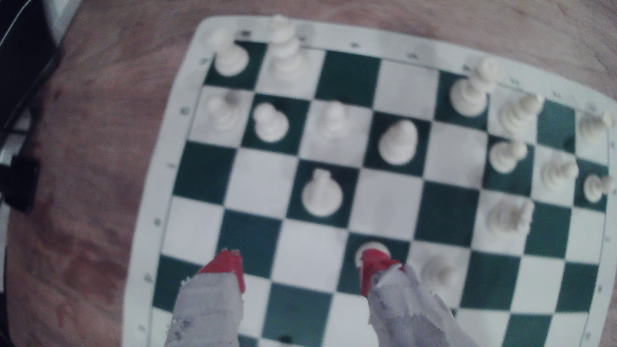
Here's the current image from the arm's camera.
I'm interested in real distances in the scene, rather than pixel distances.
The distance from the spot at column 222, row 108 to the spot at column 429, row 242 is 5.6 inches.
Depth-wise, of the spot at column 27, row 42 and the spot at column 257, row 305, the nearer is the spot at column 257, row 305.
The camera depth at the spot at column 256, row 266 is 8.9 inches.
The distance between the lens and the spot at column 171, row 122 is 9.6 inches.
Relative to the camera, the spot at column 222, row 108 sits at a depth of 8.6 inches.
